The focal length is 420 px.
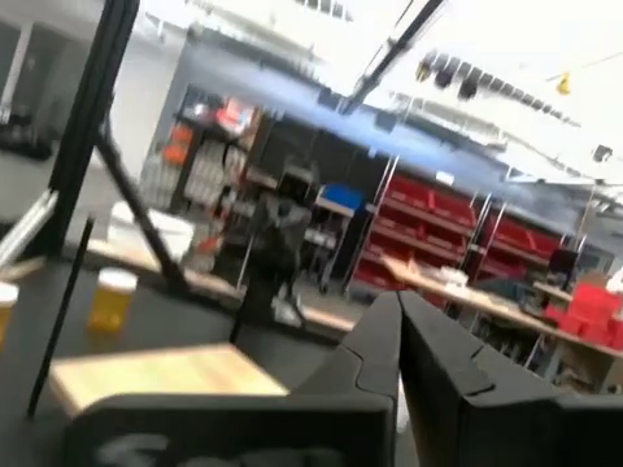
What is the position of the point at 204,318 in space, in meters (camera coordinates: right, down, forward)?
(-0.172, 0.139, 0.707)

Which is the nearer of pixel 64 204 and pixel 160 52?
pixel 64 204

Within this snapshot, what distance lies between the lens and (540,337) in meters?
3.05

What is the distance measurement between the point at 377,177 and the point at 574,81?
2174mm

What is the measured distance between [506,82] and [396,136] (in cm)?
130.0

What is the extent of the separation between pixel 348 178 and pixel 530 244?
233.9 cm

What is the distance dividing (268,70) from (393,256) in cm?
251.2

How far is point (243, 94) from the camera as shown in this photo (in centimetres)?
467.7

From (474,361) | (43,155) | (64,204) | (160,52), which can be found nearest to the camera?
(474,361)

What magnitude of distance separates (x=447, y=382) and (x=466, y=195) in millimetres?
5103

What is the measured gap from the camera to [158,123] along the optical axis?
462.1 cm

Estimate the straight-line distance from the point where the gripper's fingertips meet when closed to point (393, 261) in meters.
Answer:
3.31

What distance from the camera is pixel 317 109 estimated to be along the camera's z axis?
4.72 m

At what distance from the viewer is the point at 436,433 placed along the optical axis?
0.07 m

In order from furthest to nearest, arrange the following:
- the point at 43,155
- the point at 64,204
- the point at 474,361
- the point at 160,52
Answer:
the point at 160,52, the point at 43,155, the point at 64,204, the point at 474,361

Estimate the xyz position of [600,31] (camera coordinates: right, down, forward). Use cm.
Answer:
(226.2, -158.7, 304.2)

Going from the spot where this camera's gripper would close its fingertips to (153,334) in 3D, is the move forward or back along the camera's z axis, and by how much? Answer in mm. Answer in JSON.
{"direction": "forward", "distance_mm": 491}

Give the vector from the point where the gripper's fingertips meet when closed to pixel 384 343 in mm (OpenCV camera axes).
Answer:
(-9, 1, -33)

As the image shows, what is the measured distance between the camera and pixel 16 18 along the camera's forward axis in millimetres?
4088

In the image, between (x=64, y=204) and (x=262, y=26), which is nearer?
(x=64, y=204)

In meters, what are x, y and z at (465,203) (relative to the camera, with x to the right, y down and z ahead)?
(1.827, -0.362, 4.808)

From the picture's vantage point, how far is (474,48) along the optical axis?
3.80 metres

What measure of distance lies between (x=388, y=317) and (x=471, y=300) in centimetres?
285.4

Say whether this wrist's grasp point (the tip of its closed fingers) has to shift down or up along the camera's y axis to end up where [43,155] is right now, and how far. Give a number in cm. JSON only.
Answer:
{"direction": "up", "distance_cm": 17.6}

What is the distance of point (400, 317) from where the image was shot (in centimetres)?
8.7

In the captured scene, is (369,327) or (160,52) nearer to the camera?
(369,327)

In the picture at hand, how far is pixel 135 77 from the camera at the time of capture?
181.74 inches
